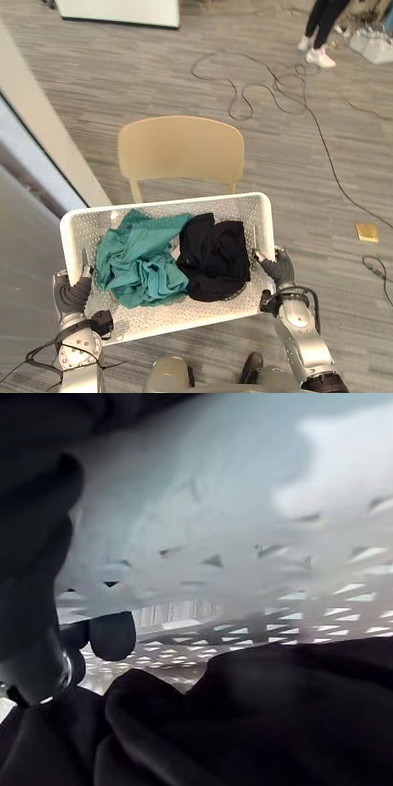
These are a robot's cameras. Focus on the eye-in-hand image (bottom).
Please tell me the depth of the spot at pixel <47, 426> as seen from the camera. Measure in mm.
The camera is 43 millimetres from the spot at pixel <47, 426>.

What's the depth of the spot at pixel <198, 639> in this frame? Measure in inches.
Roughly 5.9 inches.

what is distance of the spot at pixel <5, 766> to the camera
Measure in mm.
About 108 millimetres.

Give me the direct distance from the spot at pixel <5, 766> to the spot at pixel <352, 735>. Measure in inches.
~4.7 inches

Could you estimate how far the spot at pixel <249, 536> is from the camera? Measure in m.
About 0.070 metres from the camera.

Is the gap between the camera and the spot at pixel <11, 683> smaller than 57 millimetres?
nope

